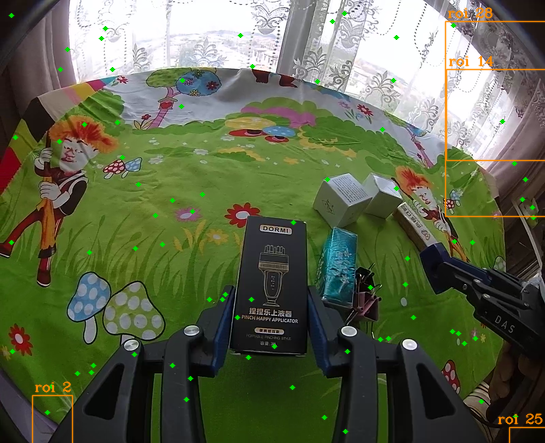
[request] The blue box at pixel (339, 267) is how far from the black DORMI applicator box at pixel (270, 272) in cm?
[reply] 6.7 centimetres
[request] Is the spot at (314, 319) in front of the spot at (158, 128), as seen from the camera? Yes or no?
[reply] yes
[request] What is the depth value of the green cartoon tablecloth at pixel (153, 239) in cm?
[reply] 17.4 centimetres
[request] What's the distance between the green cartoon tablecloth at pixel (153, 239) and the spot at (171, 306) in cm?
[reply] 6.7 centimetres
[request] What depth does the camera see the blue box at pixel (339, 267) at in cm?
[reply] 15.4 centimetres
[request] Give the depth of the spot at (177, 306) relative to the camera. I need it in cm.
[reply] 14.6 centimetres
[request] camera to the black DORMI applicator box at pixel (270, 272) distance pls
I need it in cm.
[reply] 11.4 centimetres
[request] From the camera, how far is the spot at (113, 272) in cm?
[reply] 14.7 centimetres
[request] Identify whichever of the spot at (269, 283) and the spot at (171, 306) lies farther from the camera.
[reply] the spot at (171, 306)
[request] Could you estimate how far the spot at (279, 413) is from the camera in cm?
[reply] 11.2 centimetres
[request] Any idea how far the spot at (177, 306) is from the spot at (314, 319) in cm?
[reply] 10.8 centimetres
